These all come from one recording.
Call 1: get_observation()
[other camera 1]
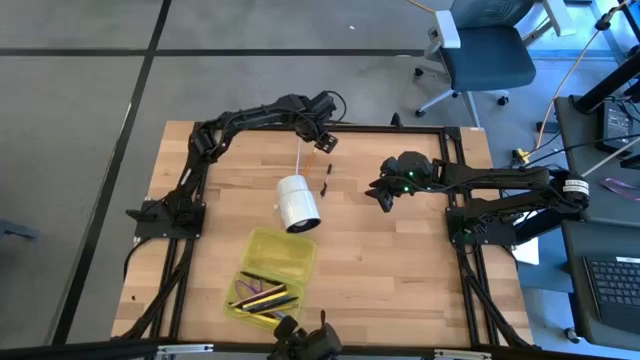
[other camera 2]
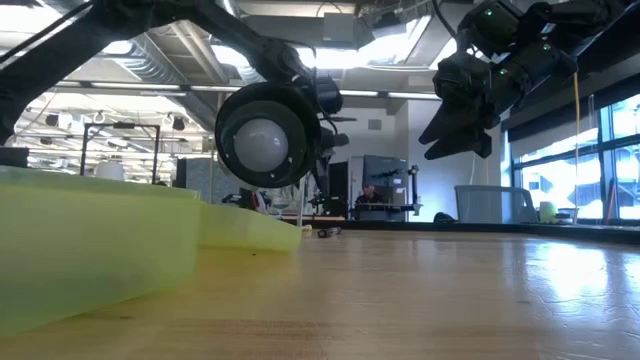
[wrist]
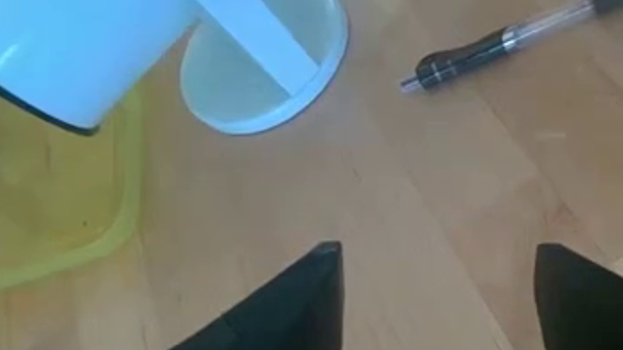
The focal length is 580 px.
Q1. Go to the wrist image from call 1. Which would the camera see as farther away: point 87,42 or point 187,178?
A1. point 187,178

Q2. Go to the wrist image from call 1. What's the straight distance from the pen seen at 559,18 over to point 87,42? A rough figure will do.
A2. roughly 197 millimetres

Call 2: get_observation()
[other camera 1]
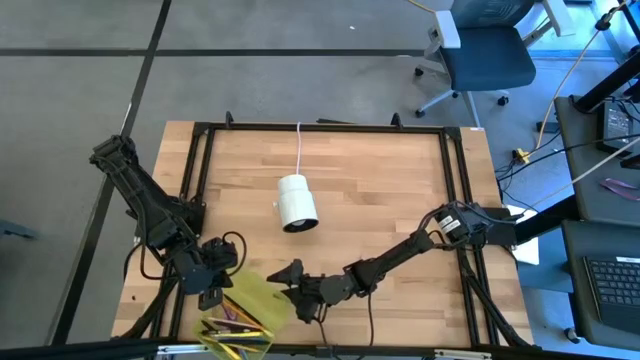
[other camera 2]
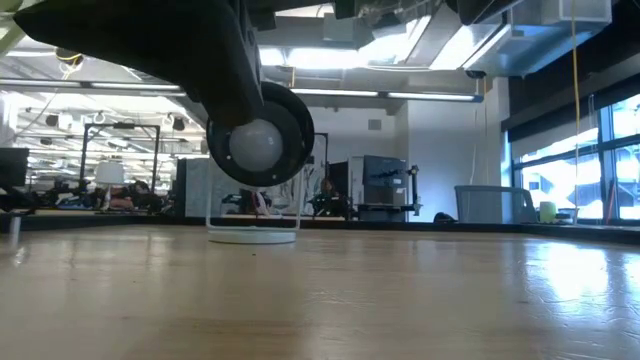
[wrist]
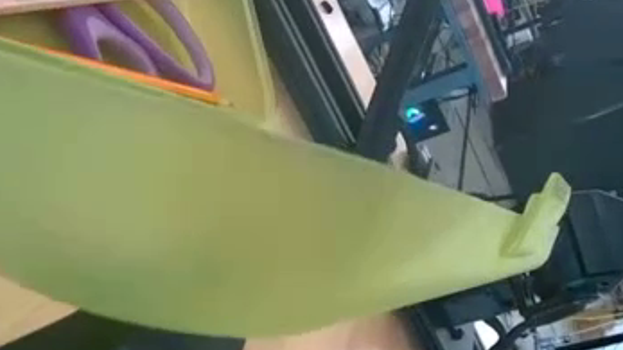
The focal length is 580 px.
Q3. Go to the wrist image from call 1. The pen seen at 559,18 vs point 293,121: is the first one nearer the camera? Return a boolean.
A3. true

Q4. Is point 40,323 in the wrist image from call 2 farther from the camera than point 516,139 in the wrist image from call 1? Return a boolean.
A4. false

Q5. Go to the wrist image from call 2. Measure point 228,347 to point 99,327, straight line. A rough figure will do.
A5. roughly 30 millimetres

